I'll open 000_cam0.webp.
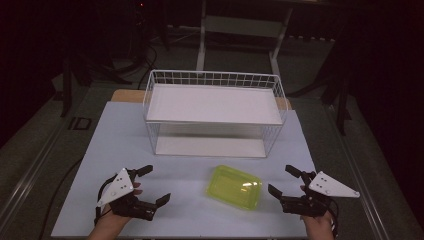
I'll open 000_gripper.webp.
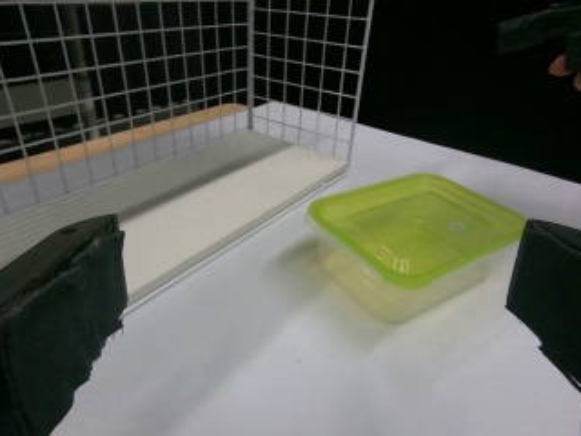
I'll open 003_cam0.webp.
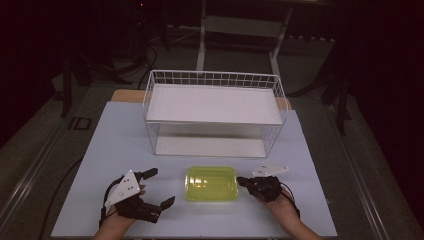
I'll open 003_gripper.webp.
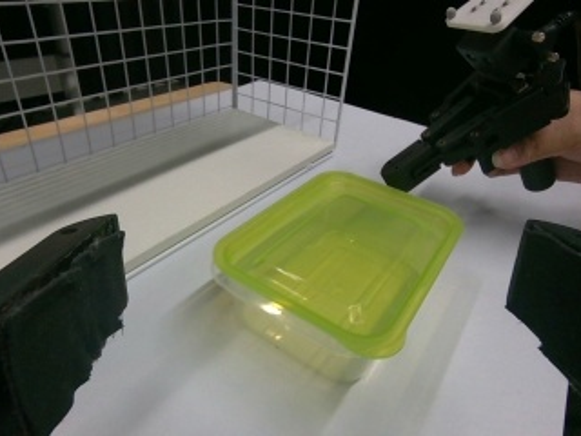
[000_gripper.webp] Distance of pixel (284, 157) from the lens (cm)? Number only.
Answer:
46.7
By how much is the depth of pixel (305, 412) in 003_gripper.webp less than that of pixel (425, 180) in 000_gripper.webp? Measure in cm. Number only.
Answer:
16.2
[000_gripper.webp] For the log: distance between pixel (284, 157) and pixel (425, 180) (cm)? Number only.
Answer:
17.2
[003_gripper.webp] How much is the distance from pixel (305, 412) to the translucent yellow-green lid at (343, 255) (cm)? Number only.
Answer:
12.6
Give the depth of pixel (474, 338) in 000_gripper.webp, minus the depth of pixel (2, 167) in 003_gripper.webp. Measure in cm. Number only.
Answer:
-6.1
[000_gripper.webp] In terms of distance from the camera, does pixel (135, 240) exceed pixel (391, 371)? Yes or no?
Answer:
Yes.
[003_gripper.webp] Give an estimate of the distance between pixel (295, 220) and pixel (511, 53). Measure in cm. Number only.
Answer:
17.9
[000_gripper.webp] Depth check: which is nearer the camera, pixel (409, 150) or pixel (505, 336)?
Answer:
pixel (505, 336)
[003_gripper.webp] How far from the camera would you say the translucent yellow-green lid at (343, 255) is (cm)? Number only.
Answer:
29.7
